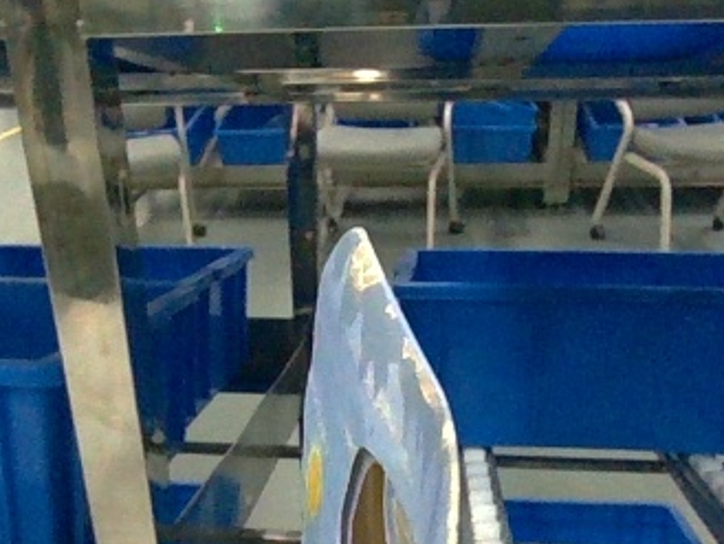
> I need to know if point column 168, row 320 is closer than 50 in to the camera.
yes
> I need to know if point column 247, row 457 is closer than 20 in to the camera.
no
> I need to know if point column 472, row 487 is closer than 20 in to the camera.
no
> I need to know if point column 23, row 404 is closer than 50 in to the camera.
yes
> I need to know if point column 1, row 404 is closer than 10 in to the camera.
no
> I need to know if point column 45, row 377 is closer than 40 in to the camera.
yes
